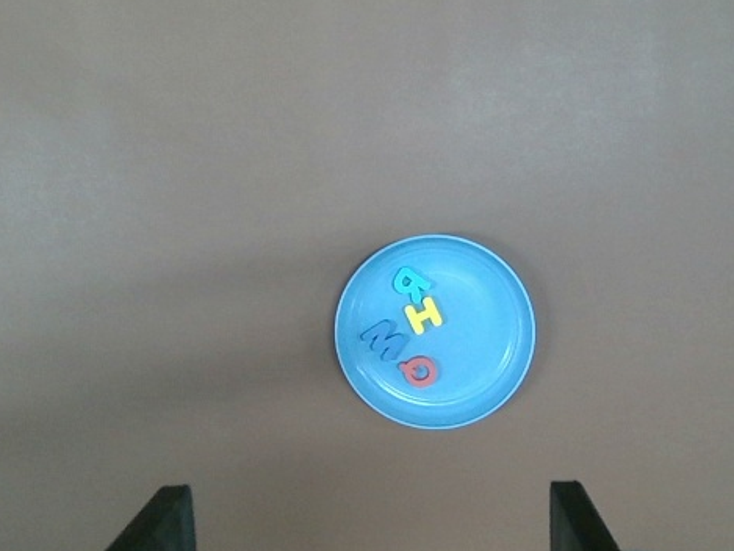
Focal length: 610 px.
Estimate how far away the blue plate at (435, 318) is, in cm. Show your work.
True size ~ 19.6 cm
Opposite edges: (335, 331), (534, 331)
Size in pixels = 534 - 335 = 199 px
Distance = focal length * true size / size in pixels = 610 * 19.6 / 199 = 60.1 cm
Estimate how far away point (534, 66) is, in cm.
57.6
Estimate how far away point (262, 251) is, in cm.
61.4
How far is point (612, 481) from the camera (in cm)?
63.9
